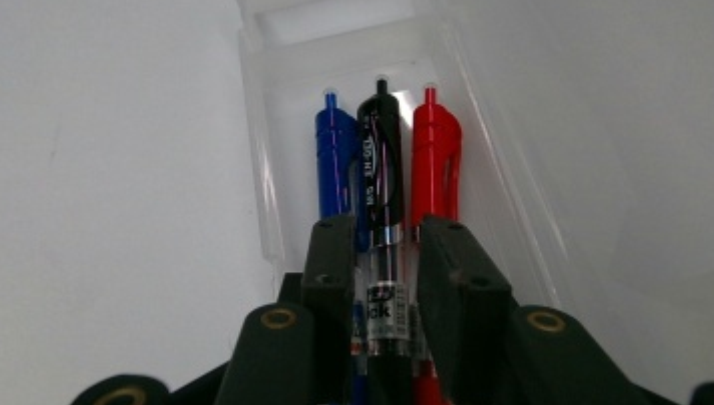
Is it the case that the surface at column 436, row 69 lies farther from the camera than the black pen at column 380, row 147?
yes
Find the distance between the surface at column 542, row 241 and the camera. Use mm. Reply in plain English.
The z-distance from the camera to the surface at column 542, row 241 is 138 mm.
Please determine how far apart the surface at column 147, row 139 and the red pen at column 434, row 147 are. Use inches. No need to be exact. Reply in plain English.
The segment joining the surface at column 147, row 139 and the red pen at column 434, row 147 has a length of 4 in.
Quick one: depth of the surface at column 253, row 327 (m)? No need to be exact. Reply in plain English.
From the viewpoint of this photo, the surface at column 253, row 327 is 0.06 m away.
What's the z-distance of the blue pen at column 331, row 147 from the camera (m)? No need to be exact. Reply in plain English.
The blue pen at column 331, row 147 appears at a camera distance of 0.14 m.
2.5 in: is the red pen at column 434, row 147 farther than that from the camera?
yes
